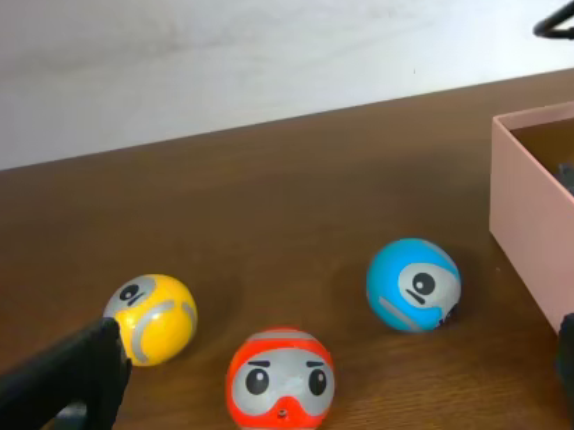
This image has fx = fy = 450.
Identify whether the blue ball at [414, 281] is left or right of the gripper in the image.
Right
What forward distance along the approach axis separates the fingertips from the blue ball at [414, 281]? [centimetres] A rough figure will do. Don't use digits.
Fourteen centimetres
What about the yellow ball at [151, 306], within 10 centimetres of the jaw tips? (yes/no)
No
